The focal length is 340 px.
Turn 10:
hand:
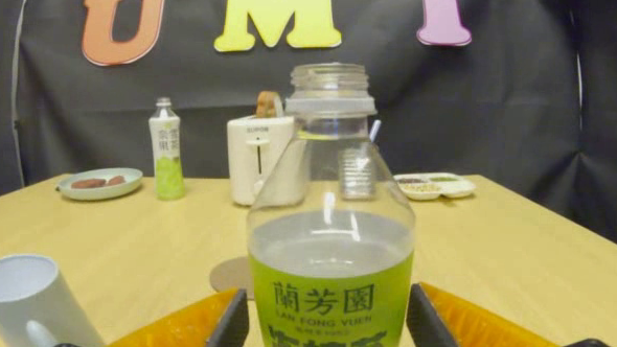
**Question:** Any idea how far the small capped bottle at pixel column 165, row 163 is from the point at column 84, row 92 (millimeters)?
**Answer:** 551

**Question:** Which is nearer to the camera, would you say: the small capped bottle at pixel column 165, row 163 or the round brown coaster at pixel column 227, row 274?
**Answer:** round brown coaster

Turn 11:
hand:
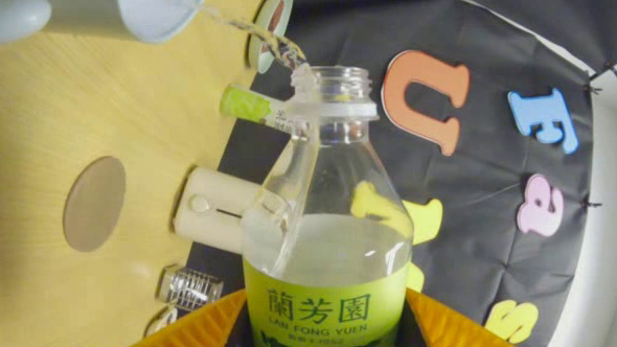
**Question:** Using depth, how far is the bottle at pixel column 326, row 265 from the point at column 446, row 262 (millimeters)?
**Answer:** 956

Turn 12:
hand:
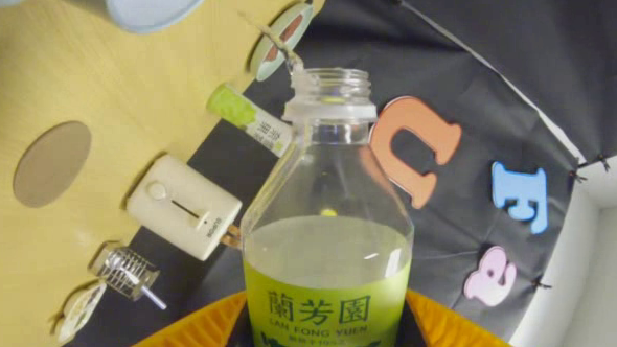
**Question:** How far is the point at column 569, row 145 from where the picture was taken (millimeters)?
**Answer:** 1206

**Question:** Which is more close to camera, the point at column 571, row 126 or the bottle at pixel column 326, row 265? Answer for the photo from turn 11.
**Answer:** bottle at pixel column 326, row 265

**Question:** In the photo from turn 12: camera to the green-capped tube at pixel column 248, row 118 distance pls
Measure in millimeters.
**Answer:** 575

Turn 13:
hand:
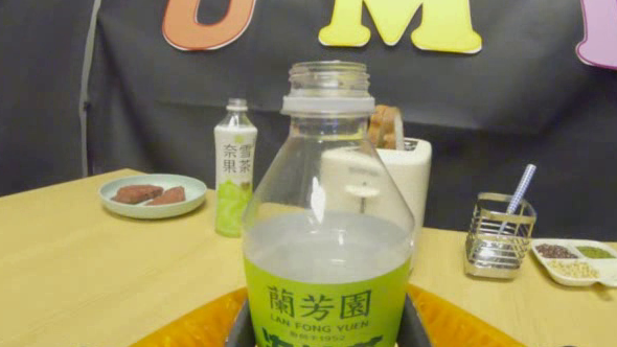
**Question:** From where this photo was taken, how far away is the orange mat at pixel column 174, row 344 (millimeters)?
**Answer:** 90

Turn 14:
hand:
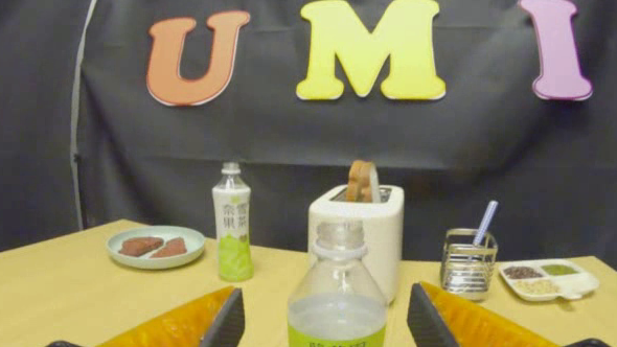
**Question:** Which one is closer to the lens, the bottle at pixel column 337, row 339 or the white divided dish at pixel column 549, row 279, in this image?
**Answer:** bottle

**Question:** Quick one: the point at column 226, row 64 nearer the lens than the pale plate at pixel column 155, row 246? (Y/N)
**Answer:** N.

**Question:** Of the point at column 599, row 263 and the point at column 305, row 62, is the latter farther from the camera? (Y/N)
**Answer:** Y.

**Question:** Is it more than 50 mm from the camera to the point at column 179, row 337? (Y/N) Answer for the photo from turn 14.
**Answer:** Y.

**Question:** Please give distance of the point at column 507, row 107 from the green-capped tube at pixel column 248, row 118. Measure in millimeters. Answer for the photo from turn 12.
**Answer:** 1026

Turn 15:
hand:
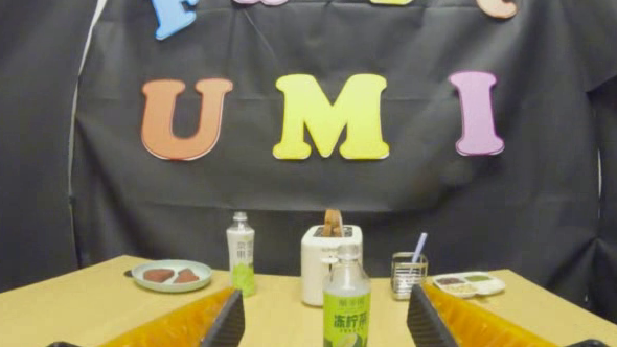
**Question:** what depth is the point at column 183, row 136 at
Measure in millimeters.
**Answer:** 1019

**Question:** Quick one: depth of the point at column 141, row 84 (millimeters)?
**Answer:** 1050

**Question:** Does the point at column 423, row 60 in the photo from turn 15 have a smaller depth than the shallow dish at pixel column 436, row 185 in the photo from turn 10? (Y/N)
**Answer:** N.

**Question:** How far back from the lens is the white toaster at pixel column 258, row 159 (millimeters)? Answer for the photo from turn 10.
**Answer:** 552

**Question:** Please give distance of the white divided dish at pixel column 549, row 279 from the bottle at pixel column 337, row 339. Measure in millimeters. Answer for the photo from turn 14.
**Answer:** 478

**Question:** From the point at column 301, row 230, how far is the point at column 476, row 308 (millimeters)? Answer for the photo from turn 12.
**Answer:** 1219

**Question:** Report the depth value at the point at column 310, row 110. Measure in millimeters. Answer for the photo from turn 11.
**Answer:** 107

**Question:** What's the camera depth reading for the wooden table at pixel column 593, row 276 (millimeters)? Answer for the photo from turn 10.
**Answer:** 251

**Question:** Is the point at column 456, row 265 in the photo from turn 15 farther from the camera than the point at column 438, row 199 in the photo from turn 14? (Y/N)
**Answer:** Y.

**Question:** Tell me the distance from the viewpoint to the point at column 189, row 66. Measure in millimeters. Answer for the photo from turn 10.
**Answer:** 831

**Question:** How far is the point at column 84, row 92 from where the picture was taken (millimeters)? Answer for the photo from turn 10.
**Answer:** 835

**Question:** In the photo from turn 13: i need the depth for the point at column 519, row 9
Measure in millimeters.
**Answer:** 500

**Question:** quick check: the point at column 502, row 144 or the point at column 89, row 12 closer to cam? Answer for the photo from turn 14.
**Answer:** point at column 502, row 144

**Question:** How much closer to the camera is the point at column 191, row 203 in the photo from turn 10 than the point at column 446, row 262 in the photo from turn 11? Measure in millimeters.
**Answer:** 325

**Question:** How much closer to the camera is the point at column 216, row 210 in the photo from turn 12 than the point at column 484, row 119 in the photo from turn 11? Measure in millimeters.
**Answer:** 473

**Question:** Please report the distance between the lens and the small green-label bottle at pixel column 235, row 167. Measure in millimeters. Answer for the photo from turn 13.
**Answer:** 443

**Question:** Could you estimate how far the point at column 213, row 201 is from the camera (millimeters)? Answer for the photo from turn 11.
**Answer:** 519

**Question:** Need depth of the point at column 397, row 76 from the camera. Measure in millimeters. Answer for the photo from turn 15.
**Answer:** 975

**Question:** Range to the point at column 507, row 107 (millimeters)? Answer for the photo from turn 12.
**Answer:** 1101

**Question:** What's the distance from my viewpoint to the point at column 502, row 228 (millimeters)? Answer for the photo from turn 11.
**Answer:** 964

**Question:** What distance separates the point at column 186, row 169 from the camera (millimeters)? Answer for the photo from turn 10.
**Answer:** 876

